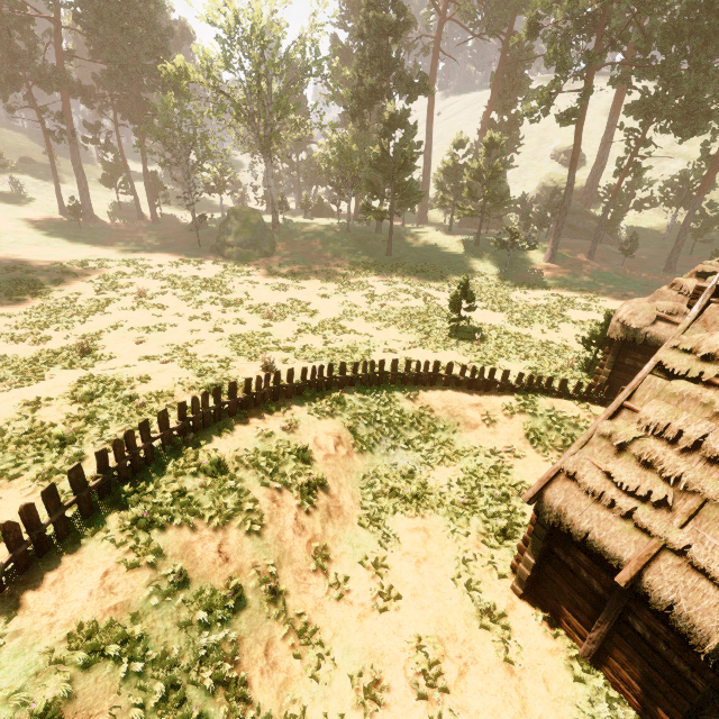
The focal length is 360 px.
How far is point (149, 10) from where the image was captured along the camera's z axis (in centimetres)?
4025

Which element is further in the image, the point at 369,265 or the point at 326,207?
the point at 326,207

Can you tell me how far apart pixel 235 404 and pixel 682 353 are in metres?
12.2

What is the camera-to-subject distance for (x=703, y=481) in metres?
6.53

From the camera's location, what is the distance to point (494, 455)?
14312 mm

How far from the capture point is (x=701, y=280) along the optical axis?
14.7m

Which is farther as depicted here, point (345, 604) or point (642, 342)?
point (642, 342)

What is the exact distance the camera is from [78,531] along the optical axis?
7.52m

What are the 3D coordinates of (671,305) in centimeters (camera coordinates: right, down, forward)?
(1280, -224, 1477)

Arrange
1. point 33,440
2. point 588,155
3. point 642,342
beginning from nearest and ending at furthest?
point 33,440 < point 642,342 < point 588,155

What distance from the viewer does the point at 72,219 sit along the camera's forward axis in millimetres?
46062

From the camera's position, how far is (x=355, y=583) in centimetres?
941

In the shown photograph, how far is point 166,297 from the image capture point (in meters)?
24.9

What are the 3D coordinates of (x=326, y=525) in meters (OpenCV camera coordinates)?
(-0.97, 4.83, 10.48)

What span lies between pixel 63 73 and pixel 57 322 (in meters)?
40.1

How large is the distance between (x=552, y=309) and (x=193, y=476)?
2725 centimetres

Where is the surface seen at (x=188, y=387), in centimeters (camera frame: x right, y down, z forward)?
(-617, 99, 1294)

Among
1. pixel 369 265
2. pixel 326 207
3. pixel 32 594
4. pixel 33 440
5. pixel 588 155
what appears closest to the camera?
pixel 32 594

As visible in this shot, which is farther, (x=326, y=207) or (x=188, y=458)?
(x=326, y=207)

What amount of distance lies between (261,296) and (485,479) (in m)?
21.5

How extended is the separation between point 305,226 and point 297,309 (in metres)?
24.1

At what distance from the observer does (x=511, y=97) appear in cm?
5056

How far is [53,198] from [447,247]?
5560 centimetres
